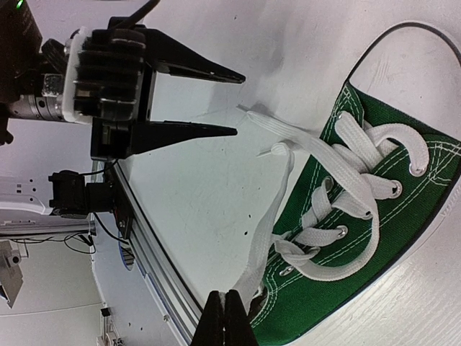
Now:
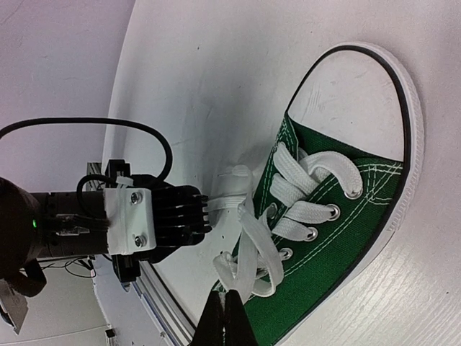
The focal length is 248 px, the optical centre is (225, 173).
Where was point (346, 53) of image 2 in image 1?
[415, 29]
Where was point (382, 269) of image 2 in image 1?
[425, 257]
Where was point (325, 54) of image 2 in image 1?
[392, 28]
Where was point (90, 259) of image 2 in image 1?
[91, 234]
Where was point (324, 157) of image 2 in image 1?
[393, 129]
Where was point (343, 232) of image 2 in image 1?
[402, 212]
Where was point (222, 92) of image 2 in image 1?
[262, 63]
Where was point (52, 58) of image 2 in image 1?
[71, 23]
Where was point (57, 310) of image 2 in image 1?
[52, 285]
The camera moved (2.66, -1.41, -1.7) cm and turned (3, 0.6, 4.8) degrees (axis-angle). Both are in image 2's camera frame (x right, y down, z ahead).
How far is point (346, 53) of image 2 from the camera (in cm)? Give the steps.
Same point in image 1: (415, 29)
Lens distortion: too large to triangulate
Depth ≈ 10.5 cm
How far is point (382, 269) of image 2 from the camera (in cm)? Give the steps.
Same point in image 1: (425, 257)
Lens distortion: too large to triangulate
Depth ≈ 12.9 cm
